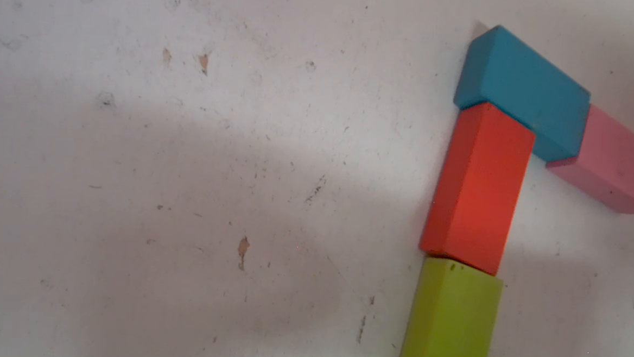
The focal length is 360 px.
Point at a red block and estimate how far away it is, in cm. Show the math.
Location: (489, 152)
Endpoints: (457, 260), (502, 112)
Size in the image = √((502 − 457)² + (260 − 112)²) = 155 px
Physical size ≈ 5.9 cm
Depth = focal length × physical size ÷ size in the image = 360 × 5.9 ÷ 155 = 13.7 cm
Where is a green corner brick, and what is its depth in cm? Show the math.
Location: (445, 348)
Endpoints: (405, 336), (487, 354)
Size in the image = √((487 − 405)² + (354 − 336)²) = 84 px
Physical size ≈ 3.2 cm
Depth = focal length × physical size ÷ size in the image = 360 × 3.2 ÷ 84 = 13.7 cm
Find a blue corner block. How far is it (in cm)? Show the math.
Location: (511, 78)
Endpoints: (466, 58), (583, 131)
Size in the image = √((583 − 466)² + (131 − 58)²) = 138 px
Physical size ≈ 6.2 cm
Depth = focal length × physical size ÷ size in the image = 360 × 6.2 ÷ 138 = 16.2 cm
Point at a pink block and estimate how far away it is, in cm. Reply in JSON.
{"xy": [615, 168], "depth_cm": 16.8}
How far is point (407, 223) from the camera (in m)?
0.15
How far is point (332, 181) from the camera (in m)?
0.14
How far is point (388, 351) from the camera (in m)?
0.15
